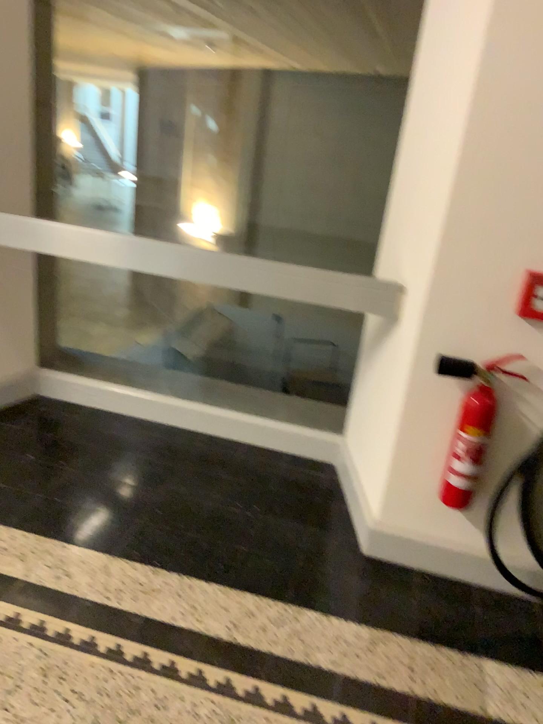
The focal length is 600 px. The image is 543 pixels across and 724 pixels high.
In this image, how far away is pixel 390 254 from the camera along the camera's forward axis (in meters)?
2.09

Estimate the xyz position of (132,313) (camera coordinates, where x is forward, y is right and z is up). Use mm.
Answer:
(2803, -653, 215)

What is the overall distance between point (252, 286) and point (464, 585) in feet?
4.21

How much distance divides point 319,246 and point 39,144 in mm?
1317

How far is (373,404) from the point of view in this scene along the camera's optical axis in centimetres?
228

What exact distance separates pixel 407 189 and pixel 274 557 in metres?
1.35

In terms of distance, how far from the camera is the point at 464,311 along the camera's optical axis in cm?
186

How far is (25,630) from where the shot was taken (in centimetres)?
170

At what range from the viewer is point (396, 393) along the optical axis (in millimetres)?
1999

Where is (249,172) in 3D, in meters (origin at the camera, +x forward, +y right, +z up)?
(2.46, -0.10, 0.77)

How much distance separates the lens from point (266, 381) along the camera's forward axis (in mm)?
2998

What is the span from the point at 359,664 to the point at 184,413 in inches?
57.0

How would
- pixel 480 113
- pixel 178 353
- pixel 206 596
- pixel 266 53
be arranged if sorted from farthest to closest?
pixel 178 353
pixel 266 53
pixel 206 596
pixel 480 113

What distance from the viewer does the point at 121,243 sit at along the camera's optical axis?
2.22 m

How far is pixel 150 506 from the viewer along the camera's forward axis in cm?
228

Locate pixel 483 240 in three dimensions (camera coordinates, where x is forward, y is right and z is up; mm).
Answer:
(1775, 624, 353)

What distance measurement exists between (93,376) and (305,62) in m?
1.75

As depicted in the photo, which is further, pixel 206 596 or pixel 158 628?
pixel 206 596

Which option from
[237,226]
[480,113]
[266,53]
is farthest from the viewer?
[237,226]

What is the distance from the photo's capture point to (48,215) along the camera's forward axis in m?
2.88

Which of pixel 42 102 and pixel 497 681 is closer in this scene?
pixel 497 681

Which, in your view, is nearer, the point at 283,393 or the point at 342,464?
the point at 342,464

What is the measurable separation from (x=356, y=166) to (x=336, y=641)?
66.7 inches
